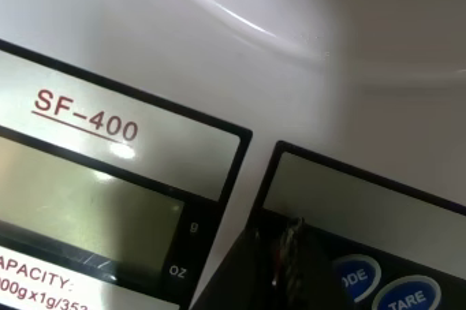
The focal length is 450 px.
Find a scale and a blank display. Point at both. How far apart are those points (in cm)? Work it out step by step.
Scale: pixel (18, 21), depth ≈ 9.2 cm
Blank display: pixel (59, 185), depth ≈ 9.4 cm
Offset in the image plane ≈ 3.6 cm
Depth offset = 9.4 - 9.2 = 0.2 cm
Total distance = √(offset in the image plane² + depth offset²) = √(3.6² + 0.2²) = 3.6 cm
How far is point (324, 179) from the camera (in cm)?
9.6
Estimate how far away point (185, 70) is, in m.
0.094
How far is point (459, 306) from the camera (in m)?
0.098
